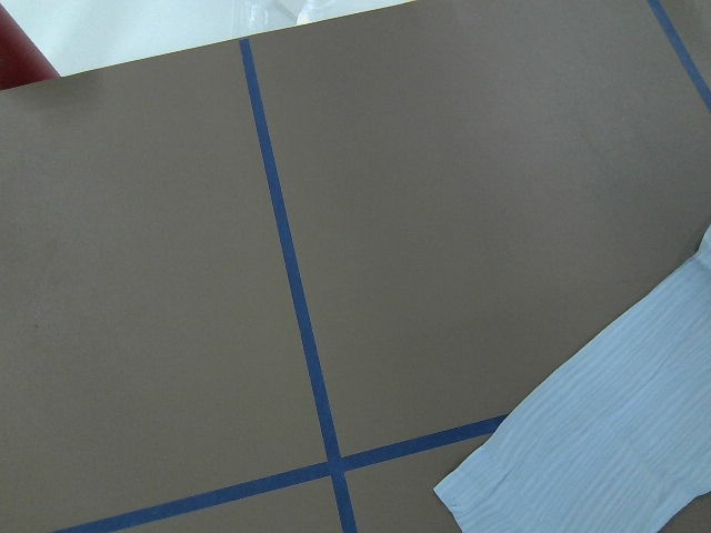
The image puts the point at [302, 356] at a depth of 40cm.
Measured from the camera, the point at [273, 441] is 38cm away.
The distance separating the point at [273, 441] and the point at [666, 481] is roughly 28cm.
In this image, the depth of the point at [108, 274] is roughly 43cm.
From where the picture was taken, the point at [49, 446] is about 38cm away.
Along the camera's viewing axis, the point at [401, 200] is 44cm out.
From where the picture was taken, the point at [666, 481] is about 36cm away.
